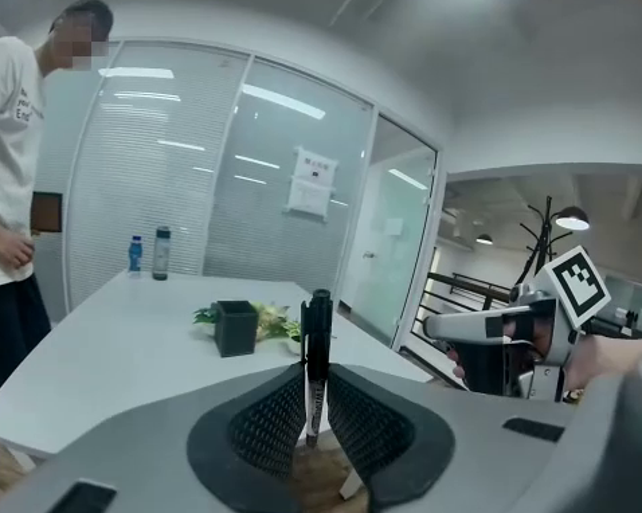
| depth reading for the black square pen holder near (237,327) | 44.0 cm |
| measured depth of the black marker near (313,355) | 10.3 cm |
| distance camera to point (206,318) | 48.8 cm |
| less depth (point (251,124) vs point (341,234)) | Point (251,124) |
